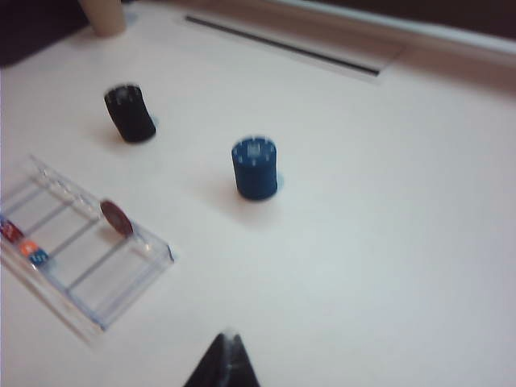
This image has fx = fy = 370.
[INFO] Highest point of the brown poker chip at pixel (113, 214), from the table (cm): 3.5
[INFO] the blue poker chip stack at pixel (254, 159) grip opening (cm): 3.5
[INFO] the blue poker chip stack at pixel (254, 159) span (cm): 5.7
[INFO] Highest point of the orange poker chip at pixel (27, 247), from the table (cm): 1.6
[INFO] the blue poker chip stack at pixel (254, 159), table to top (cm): 5.4
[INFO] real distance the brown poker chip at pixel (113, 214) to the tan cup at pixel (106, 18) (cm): 42.5
